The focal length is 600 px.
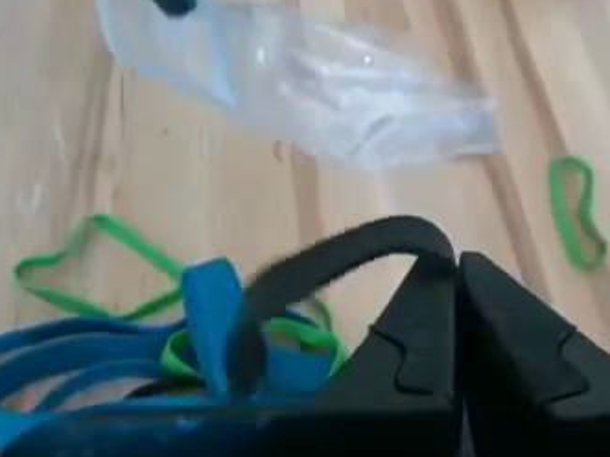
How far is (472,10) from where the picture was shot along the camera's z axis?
0.411m

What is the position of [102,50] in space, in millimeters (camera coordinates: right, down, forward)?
(-109, -98, 344)

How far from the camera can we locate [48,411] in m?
0.234

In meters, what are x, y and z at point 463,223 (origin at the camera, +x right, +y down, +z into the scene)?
(0.088, -0.002, 0.323)

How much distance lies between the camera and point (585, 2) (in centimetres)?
43.7

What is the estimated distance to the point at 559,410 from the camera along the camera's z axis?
5.7cm

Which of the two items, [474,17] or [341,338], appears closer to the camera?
[341,338]

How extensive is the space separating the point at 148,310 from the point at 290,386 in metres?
0.073

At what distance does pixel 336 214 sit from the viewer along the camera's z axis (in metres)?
0.315

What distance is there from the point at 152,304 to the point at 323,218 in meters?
0.091

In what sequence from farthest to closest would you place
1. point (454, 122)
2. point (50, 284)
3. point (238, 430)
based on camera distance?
point (454, 122) → point (50, 284) → point (238, 430)

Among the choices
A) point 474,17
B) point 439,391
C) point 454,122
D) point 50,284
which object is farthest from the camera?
point 474,17

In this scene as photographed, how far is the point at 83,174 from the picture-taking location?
0.307 m

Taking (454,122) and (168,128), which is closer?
(168,128)

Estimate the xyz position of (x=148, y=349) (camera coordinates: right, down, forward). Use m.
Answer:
(-0.062, 0.049, 0.261)

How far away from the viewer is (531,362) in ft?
0.217

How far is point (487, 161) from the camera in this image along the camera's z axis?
0.347 metres

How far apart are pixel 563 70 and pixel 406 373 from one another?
15.49 inches

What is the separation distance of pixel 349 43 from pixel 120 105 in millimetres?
141

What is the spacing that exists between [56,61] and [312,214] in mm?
159

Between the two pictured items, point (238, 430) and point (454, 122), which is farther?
point (454, 122)

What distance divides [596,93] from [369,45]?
0.164 m

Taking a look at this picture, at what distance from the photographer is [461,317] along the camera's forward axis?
85mm
